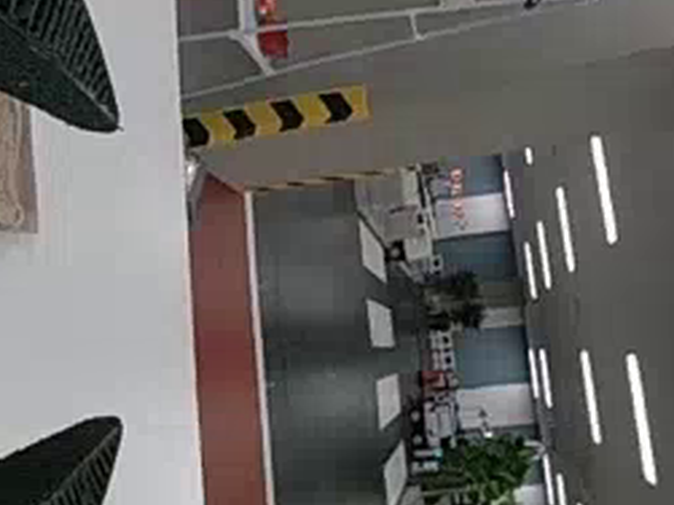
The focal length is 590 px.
the point at [310, 466] depth estimate: 356 cm
the point at [151, 439] depth: 42 cm
camera depth of the point at [492, 253]: 978 cm
depth of the point at [224, 457]: 241 cm
the point at [441, 194] depth value: 989 cm
